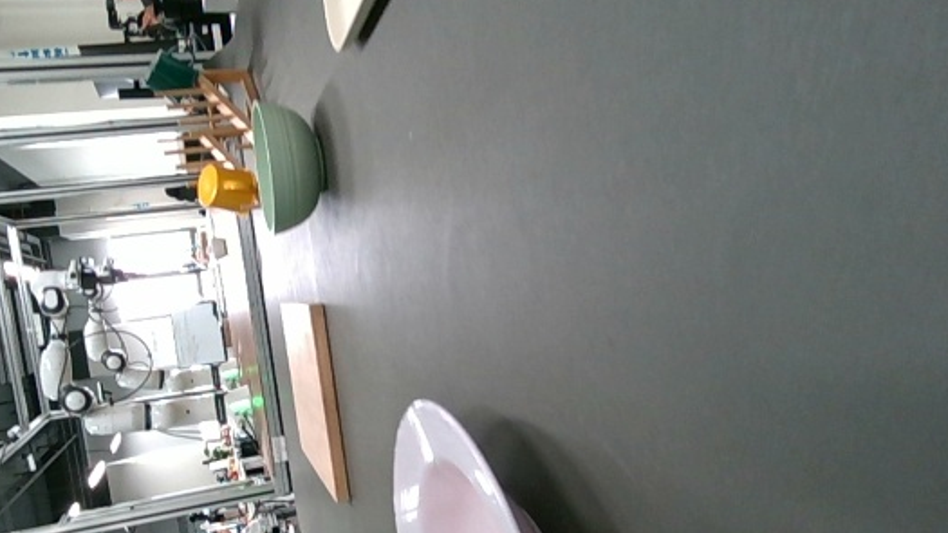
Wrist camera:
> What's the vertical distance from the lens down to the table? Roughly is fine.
133 mm
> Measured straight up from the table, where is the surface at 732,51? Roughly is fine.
0 mm
